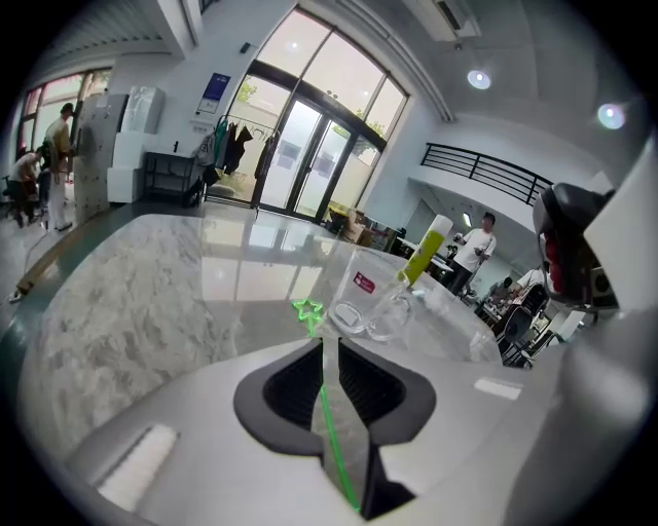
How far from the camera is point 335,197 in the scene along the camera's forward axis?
364.1cm

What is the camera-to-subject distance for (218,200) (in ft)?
8.021

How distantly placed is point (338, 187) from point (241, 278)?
383.0 cm

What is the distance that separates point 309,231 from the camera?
3.083 m

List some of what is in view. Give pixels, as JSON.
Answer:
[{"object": "star stick", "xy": [335, 442]}, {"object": "cup", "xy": [363, 299]}]

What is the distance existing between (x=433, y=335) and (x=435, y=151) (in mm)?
5371

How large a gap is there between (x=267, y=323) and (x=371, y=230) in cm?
378.2

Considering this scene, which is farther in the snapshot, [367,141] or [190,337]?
[367,141]

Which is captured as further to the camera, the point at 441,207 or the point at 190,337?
the point at 441,207

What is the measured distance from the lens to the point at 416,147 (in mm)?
3412

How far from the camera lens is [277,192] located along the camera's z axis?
9.780ft

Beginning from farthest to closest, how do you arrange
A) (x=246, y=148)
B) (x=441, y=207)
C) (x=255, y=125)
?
1. (x=441, y=207)
2. (x=246, y=148)
3. (x=255, y=125)

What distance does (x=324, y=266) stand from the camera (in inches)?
13.62

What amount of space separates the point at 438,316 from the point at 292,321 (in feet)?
1.334

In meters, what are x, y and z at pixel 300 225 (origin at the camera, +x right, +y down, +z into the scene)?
(-0.577, -0.796, 3.184)

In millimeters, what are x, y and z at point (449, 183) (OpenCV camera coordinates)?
(3031, -1997, 3035)

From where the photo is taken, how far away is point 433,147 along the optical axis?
3383 mm

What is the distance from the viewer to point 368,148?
324.1cm
